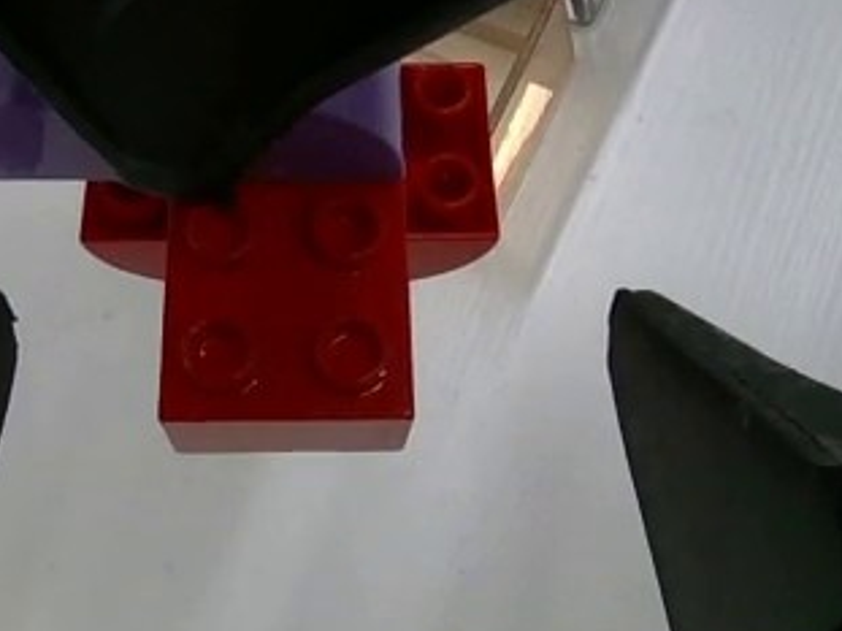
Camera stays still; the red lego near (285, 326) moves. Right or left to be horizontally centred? Right
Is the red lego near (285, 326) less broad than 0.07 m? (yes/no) Yes
